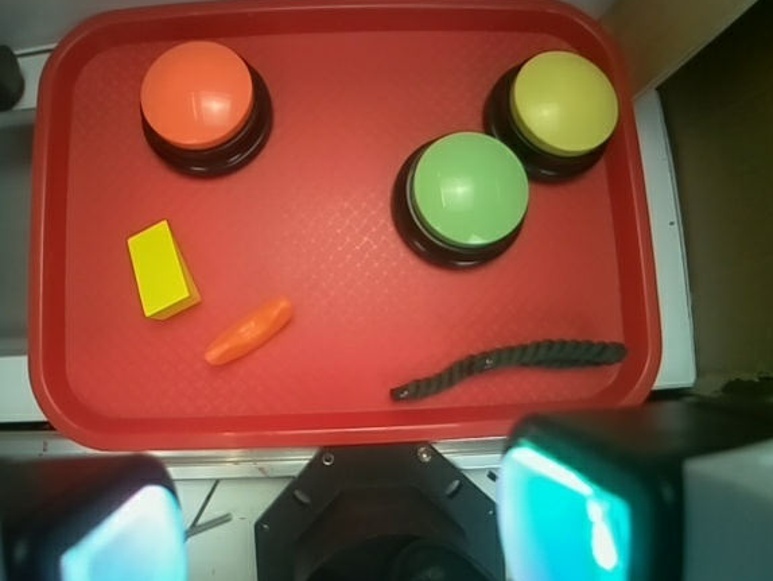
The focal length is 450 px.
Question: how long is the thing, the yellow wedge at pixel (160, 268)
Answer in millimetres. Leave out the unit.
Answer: 60

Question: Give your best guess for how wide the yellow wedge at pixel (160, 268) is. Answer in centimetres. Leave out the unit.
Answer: 3.6

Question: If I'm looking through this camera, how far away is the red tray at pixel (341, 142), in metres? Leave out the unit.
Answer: 0.301

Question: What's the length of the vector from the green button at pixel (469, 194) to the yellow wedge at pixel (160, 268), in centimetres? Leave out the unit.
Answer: 19.8

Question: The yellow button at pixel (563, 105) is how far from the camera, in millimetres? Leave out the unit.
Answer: 272

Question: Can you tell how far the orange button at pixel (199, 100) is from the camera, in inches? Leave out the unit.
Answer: 10.5

